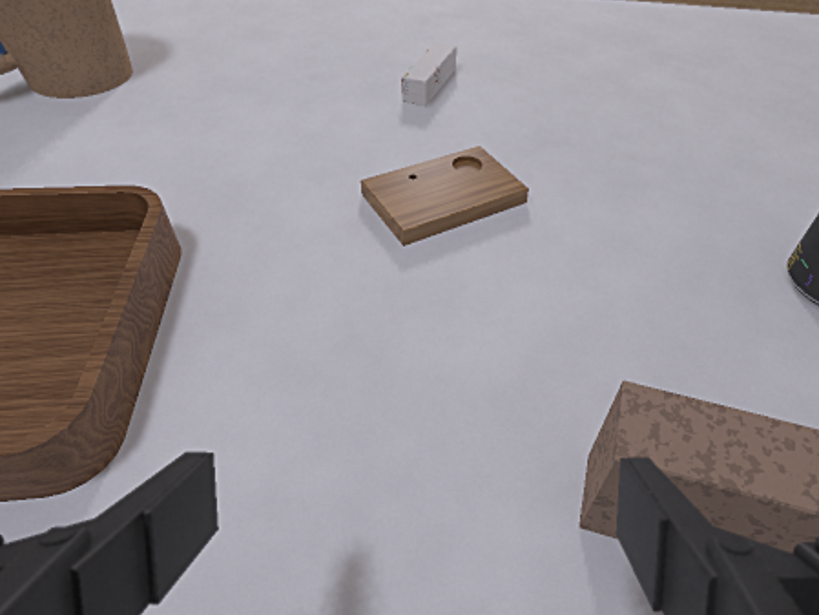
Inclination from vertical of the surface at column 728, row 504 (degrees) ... 0°
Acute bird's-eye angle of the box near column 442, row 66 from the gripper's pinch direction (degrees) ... 72°
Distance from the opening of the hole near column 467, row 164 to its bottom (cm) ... 0.4 cm
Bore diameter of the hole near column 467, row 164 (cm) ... 2.0 cm
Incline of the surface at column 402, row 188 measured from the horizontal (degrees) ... 1°
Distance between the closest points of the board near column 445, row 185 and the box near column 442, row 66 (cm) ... 8.0 cm
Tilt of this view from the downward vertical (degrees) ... 43°
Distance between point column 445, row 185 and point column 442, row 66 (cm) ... 15.2 cm
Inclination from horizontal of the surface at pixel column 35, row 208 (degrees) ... 90°
